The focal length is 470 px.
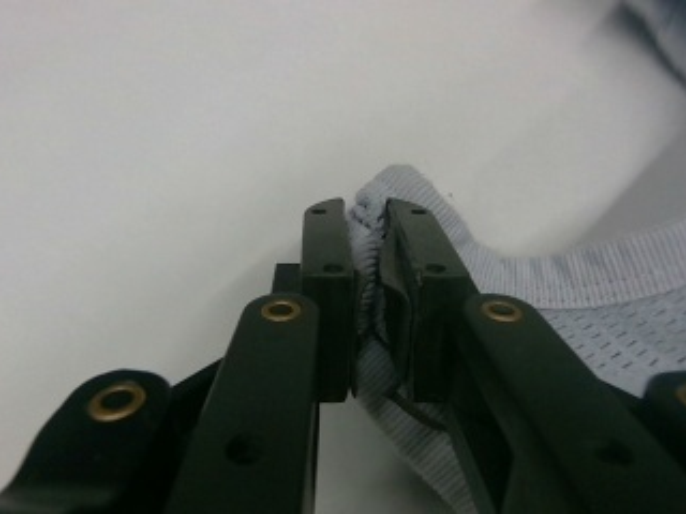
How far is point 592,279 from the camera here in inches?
4.95

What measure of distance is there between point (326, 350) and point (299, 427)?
1.23 inches

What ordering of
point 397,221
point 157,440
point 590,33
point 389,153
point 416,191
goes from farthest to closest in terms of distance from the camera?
point 590,33 → point 389,153 → point 416,191 → point 397,221 → point 157,440

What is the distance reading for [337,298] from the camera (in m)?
0.09

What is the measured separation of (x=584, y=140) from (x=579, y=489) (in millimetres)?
144

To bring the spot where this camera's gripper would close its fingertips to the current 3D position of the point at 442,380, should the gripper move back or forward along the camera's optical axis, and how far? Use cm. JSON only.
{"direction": "back", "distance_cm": 2.1}

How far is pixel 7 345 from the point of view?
0.13 metres

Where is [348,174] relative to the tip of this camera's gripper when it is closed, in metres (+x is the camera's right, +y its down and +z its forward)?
(0.000, -0.023, 0.049)

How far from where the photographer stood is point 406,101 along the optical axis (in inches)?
6.71

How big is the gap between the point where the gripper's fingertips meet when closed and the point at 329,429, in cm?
5.3

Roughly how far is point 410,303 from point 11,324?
4.85 inches

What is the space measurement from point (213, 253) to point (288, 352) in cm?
8.7

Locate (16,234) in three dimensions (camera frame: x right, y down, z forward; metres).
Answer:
(-0.108, -0.007, 0.150)

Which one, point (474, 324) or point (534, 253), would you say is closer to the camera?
point (474, 324)

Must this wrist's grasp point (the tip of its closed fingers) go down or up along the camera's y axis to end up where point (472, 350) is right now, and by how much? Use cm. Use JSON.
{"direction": "down", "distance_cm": 1.9}

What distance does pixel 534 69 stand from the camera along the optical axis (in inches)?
6.92

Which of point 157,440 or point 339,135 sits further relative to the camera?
point 339,135

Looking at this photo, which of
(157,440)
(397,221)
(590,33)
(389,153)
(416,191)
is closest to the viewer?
(157,440)

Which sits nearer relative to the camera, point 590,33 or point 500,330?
point 500,330

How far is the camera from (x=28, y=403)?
0.13 meters

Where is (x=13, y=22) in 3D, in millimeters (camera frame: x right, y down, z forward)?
(-141, -101, 195)

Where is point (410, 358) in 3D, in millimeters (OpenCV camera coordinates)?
(13, 19, 88)

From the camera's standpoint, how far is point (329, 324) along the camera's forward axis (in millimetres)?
85

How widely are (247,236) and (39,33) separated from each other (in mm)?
138

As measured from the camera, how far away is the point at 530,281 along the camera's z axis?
12.8 cm

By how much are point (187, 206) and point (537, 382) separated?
12.5 centimetres

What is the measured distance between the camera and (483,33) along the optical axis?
0.18 metres
